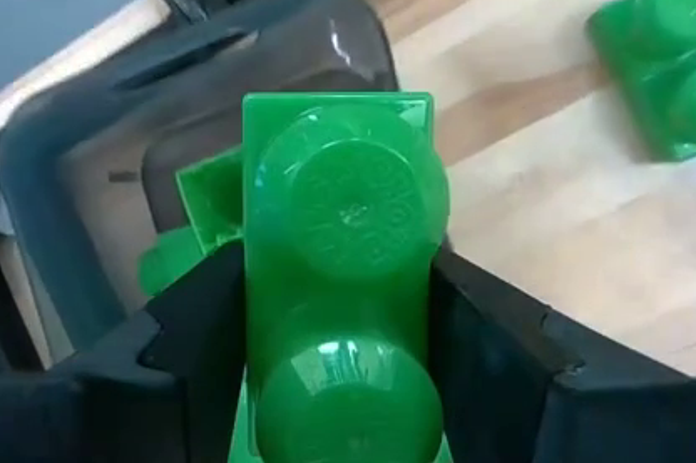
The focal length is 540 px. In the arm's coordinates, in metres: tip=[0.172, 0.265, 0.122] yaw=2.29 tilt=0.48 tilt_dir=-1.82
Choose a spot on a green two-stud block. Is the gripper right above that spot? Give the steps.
Green two-stud block: at (343, 229)
Going straight down, the gripper lands at: (334, 267)
Offset right in the picture ≈ 0.006 m
Offset up in the picture ≈ 0.009 m
Picture right, in the arm's axes = (cos(yaw), sin(yaw)) = (cos(2.29), sin(2.29)) = (-0.659, 0.752)
Picture up, in the arm's axes = (-sin(yaw), cos(yaw)) = (-0.752, -0.659)
Move = offset right · picture right + offset up · picture up = 0.006 · (-0.659, 0.752) + 0.009 · (-0.752, -0.659) = (-0.011, -0.001) m
New position = tip + move = (0.172, 0.265) + (-0.011, -0.001) = (0.161, 0.264) m
Distance to move = √((-0.011)² + (-0.001)²) = 0.011 m
Lined up (within 0.02 m)? 0.011 < 0.02, so yes
